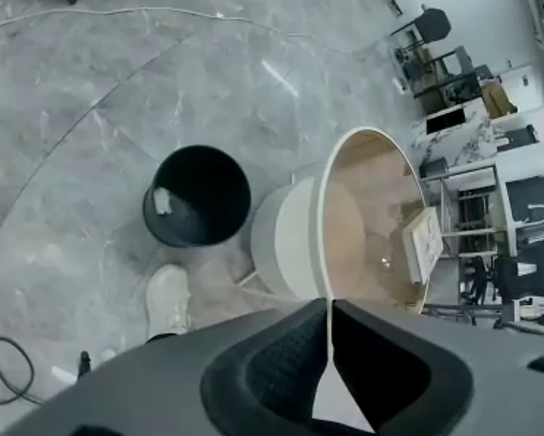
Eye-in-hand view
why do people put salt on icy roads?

To melt the ice

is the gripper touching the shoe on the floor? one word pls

No

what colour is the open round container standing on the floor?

Black

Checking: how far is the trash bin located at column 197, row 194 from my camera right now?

About 26.0 inches

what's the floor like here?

Grey, marble-look floor

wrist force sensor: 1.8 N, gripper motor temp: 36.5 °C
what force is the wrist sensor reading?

The wrist force sensor reads 1.8 N.

